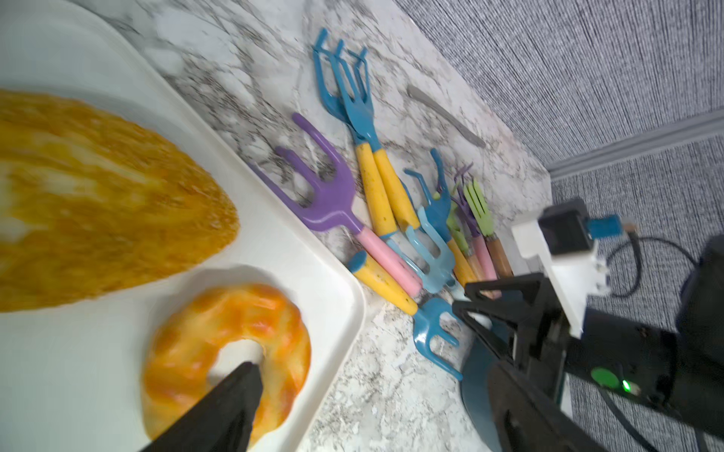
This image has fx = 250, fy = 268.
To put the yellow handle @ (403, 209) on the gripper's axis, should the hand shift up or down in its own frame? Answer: Move down.
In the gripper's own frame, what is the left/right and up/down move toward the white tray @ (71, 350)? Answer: Move the gripper 16.3 cm left and 2.9 cm down.
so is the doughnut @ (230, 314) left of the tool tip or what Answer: Yes.
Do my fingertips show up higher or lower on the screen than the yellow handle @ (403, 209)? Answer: The fingertips are lower in the shot.
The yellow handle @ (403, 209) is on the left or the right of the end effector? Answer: Looks like right.
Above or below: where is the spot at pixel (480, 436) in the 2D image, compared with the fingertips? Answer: The spot at pixel (480, 436) appears below the fingertips in the 2D image.
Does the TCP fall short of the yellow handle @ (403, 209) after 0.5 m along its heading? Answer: No.
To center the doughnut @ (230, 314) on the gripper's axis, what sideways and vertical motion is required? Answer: In the end effector's frame, pointing the fingers straight at the doughnut @ (230, 314) calls for a shift of 9.3 cm left and 3.5 cm down.
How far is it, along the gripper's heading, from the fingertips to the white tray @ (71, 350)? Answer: I'd say 3.3 cm.
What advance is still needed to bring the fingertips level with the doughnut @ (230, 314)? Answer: It's 6.4 cm.
